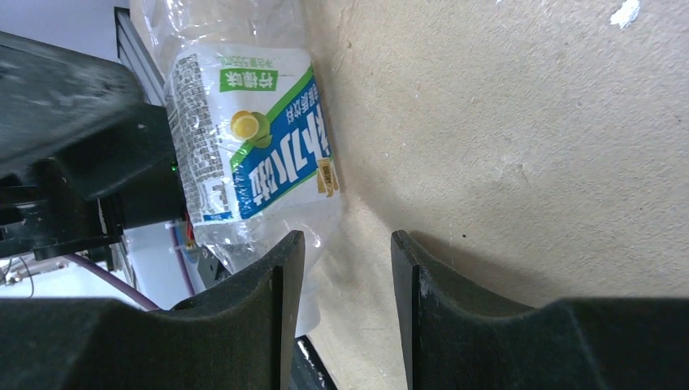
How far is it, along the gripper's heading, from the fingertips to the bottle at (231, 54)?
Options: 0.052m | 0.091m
0.052m

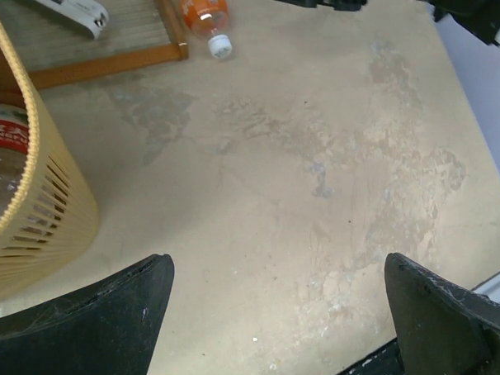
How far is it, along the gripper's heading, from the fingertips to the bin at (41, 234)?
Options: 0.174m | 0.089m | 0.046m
0.046m

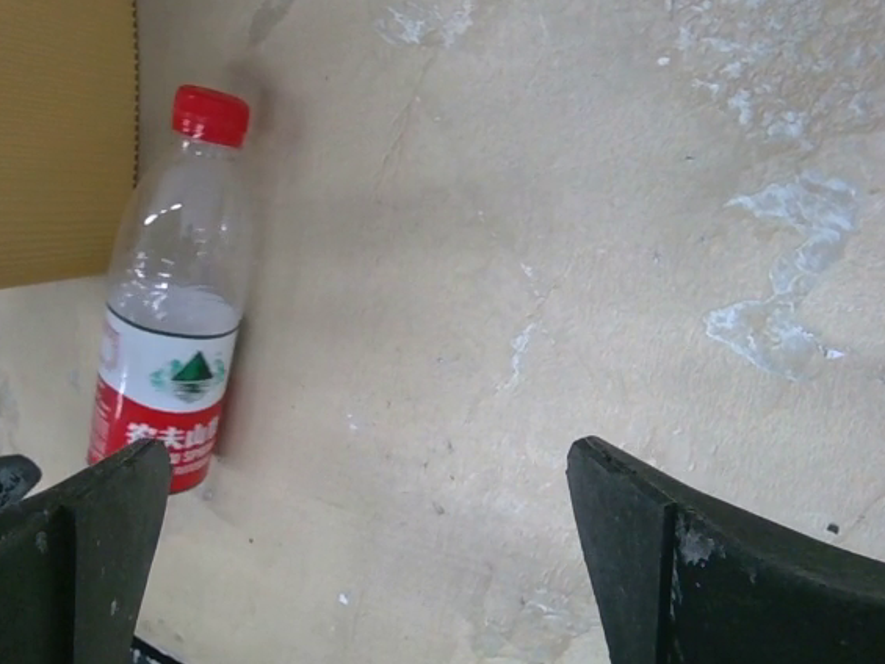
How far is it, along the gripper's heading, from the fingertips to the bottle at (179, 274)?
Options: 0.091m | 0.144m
0.144m

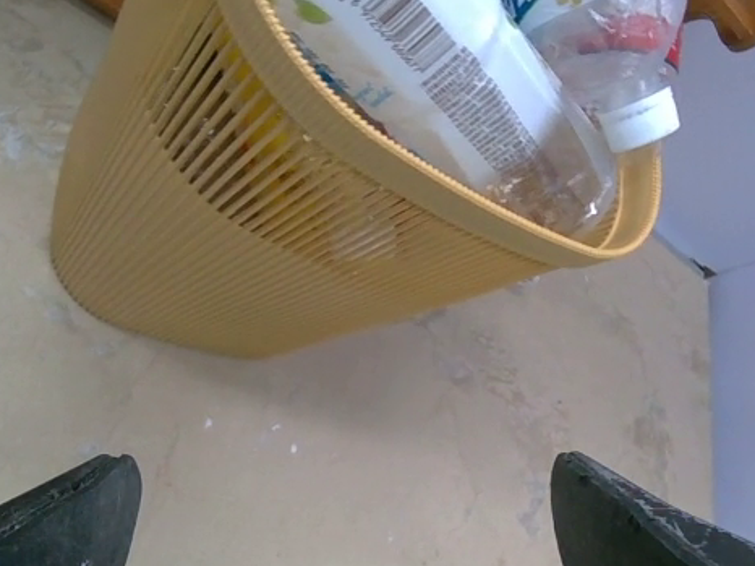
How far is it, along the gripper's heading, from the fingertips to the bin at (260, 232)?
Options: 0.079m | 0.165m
0.165m

